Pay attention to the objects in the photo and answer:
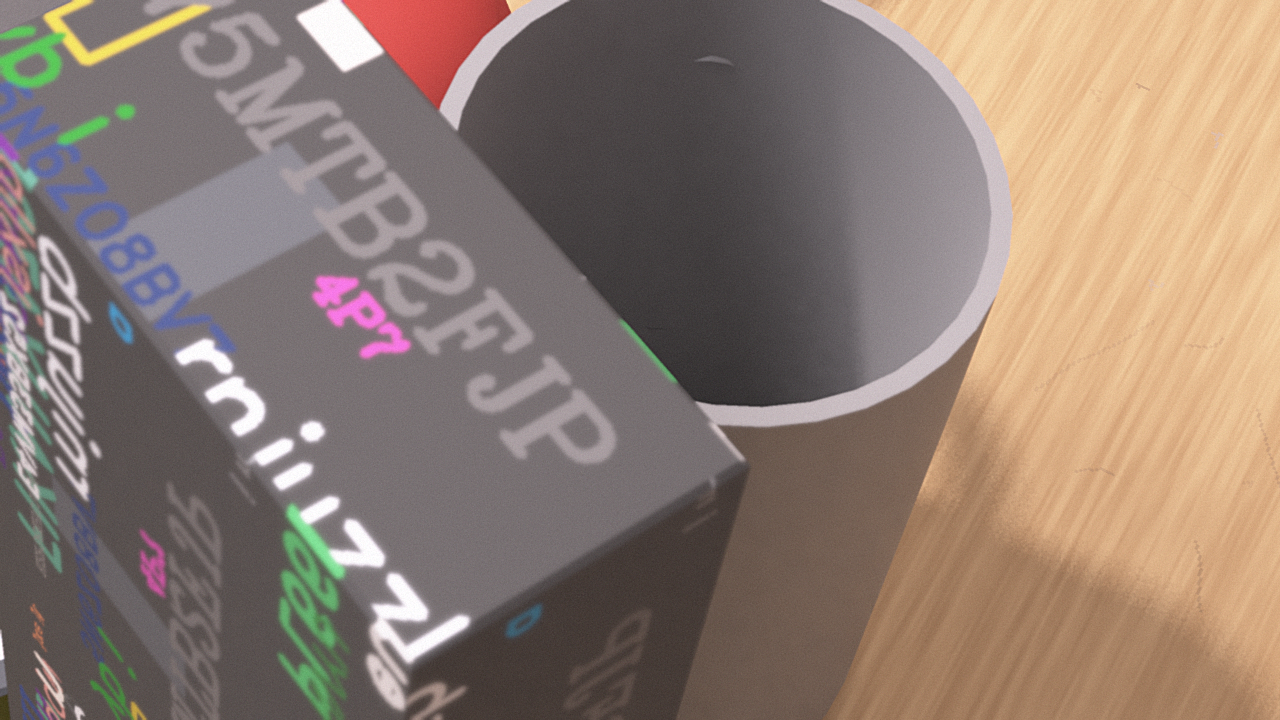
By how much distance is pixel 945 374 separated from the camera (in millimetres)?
384

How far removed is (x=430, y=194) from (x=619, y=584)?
46 millimetres

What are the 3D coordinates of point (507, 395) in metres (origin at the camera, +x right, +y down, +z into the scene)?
(-0.013, 0.004, 0.282)

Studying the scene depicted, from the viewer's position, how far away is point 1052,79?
56.0 centimetres

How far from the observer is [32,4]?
0.536 m

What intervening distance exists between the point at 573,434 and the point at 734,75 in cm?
15.9

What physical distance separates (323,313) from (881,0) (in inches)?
11.79

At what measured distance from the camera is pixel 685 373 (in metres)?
0.495

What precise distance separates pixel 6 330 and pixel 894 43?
5.72 inches

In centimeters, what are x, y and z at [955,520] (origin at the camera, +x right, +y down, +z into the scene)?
(5.5, 2.8, 49.9)

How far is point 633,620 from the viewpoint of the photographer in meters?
0.293

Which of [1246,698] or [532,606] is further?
[1246,698]

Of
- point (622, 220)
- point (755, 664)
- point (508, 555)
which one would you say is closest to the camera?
point (508, 555)

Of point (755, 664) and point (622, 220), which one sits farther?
point (622, 220)

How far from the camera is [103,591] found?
34.2 centimetres

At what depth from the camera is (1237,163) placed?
0.554 m

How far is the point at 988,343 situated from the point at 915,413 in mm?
139

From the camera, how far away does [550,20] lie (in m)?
0.407

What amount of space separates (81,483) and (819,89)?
0.145 metres

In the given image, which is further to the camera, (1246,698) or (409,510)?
(1246,698)

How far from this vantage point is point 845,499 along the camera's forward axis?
0.394 m

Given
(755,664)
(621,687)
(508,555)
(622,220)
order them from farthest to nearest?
(622,220), (755,664), (621,687), (508,555)

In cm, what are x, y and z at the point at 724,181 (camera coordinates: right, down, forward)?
(1.3, -2.8, 45.1)
